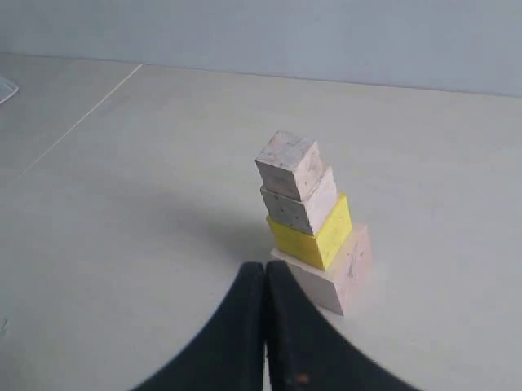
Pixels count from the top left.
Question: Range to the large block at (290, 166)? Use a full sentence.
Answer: The camera's distance to the large block at (290, 166) comes out to 31.7 centimetres.

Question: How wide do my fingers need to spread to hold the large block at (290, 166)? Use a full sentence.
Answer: In reality, the large block at (290, 166) is 5.6 centimetres wide.

